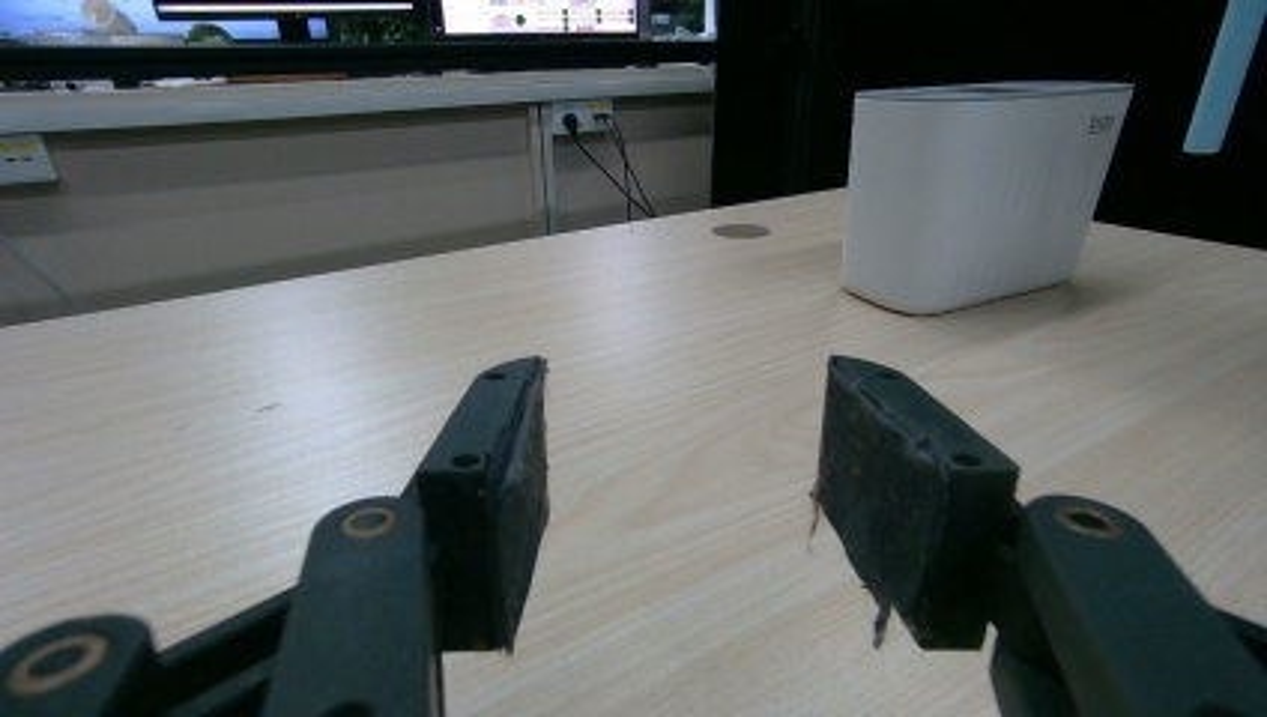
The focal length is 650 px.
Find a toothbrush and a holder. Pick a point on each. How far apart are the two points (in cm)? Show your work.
Toothbrush: pixel (1229, 76), depth ≈ 26.0 cm
Holder: pixel (981, 192), depth ≈ 32.7 cm
Offset across the image ≈ 7.0 cm
Depth offset = 32.7 - 26.0 = 6.7 cm
Straight-line distance = √(offset across the image² + depth offset²) = √(7.0² + 6.7²) = 9.7 cm
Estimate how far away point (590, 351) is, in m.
0.324
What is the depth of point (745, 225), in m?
0.548
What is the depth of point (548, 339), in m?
0.338
